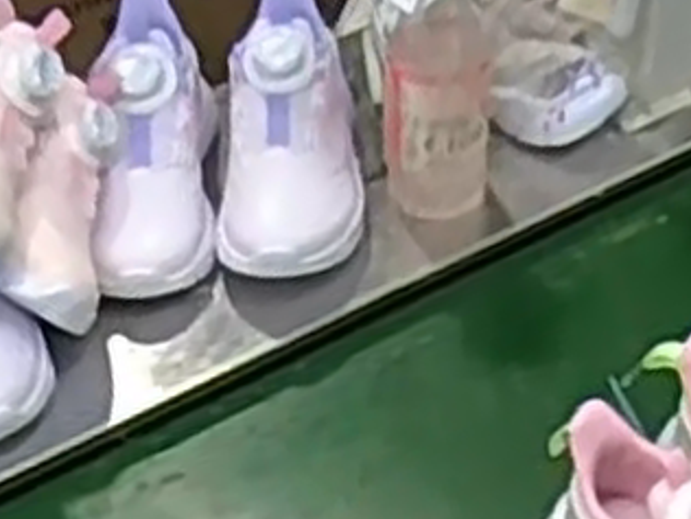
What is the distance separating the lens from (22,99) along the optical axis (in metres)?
0.891

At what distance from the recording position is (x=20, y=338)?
35.11 inches

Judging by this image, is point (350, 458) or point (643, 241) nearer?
point (350, 458)

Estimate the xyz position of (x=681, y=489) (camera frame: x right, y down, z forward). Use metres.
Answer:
(0.156, 0.107, 0.734)

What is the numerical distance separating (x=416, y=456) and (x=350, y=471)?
3.8 centimetres

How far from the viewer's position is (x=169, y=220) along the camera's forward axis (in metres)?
0.970

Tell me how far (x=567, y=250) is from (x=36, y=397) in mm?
358

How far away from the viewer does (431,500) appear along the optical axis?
2.894ft

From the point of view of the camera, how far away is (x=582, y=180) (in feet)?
3.524

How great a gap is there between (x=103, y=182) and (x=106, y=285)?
68mm

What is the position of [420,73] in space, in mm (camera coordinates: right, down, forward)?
(45, -112, 953)

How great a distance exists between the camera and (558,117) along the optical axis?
1048 mm

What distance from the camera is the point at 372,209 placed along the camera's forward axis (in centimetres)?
102.8

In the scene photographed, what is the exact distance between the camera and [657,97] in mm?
1092

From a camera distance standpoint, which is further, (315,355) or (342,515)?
(315,355)

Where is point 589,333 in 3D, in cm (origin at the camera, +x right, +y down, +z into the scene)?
(14.8, 4.5, 96.1)

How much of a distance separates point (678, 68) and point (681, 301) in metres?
0.188

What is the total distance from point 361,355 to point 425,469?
0.306 feet

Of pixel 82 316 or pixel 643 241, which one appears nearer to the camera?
pixel 82 316

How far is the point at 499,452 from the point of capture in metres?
0.892

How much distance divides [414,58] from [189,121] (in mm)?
147
